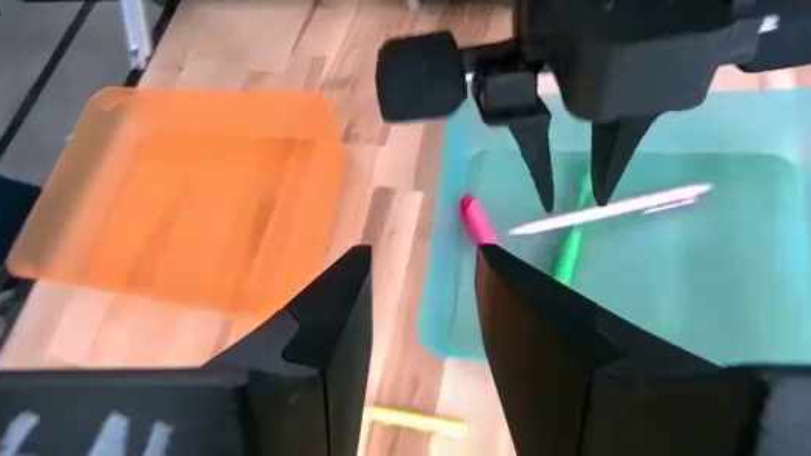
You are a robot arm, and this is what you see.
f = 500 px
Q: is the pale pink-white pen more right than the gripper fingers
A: Yes.
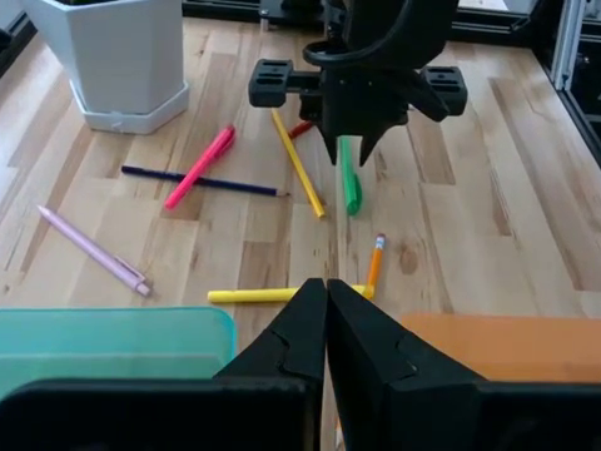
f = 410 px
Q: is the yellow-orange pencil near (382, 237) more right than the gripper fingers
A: Yes.
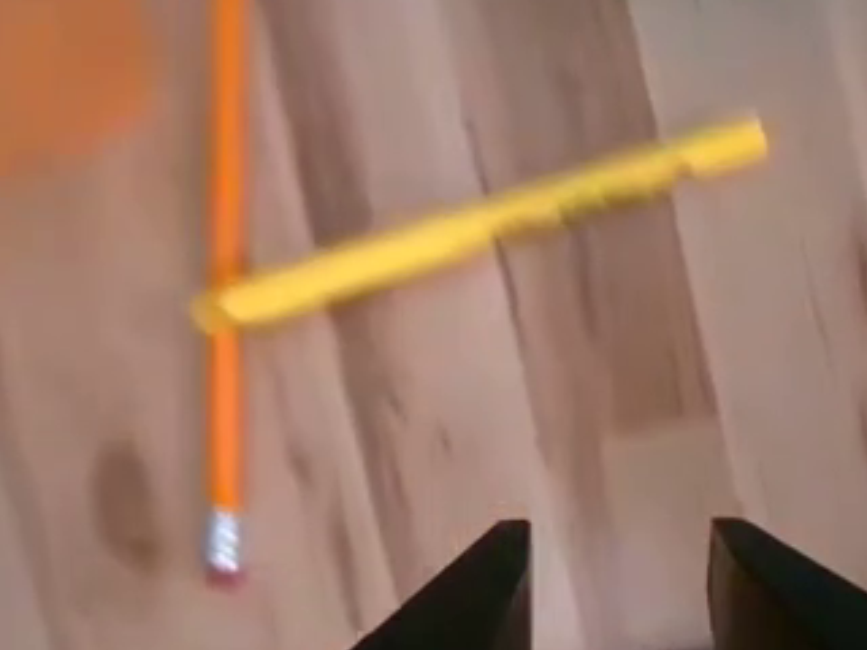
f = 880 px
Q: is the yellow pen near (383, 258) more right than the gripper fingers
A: No.
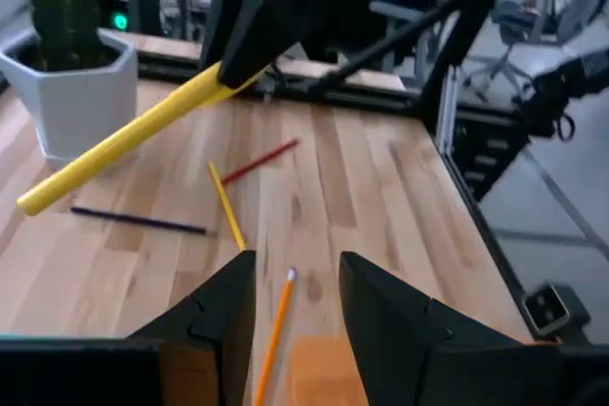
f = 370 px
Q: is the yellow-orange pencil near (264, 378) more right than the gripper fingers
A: No.
